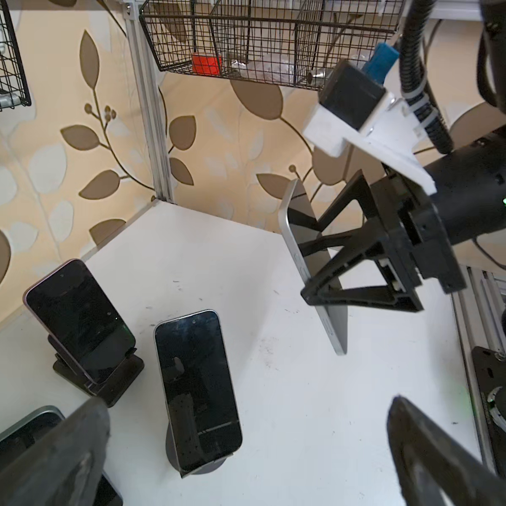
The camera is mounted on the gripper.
[request] After swapping the purple-edged phone seen at (79, 319) with the tall phone seen at (195, 376), is the tall phone seen at (195, 376) on the left or right side of the purple-edged phone seen at (79, 319), as seen by the camera?
[reply] Left
[request] If this photo were flipped horizontally, left to right, would the purple-edged phone seen at (79, 319) be on the right or left side of the silver-edged phone seen at (333, 324)?
[reply] Right
[request] To keep a napkin apart from the silver-edged phone seen at (333, 324), which side of the photo, left or right, should it be placed on?
[reply] Left
